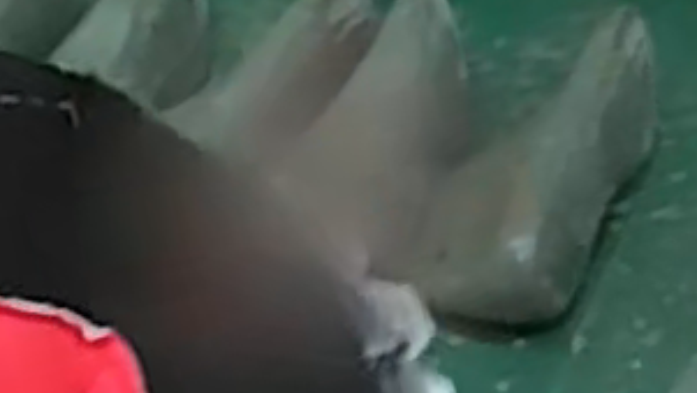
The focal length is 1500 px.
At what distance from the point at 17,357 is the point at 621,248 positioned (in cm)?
53.4

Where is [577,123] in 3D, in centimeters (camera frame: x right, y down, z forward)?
(12.0, -3.8, 78.1)

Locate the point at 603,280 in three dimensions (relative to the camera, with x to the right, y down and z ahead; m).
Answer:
(0.134, 0.045, 0.786)

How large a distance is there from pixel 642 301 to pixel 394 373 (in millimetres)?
434

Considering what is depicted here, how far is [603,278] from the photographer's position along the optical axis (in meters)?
0.787

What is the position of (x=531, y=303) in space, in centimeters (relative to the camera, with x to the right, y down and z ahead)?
(9.1, 5.3, 74.3)

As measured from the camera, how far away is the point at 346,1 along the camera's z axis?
90.1 cm

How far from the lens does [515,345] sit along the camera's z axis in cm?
75.9

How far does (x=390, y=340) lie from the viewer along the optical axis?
355mm

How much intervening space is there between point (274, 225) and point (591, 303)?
450mm

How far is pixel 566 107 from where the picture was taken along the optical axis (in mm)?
790

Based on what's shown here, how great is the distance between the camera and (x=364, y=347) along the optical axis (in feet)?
1.166

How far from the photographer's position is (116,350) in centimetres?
33.5

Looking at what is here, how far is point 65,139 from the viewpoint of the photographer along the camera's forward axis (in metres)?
0.326

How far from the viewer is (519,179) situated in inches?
30.01
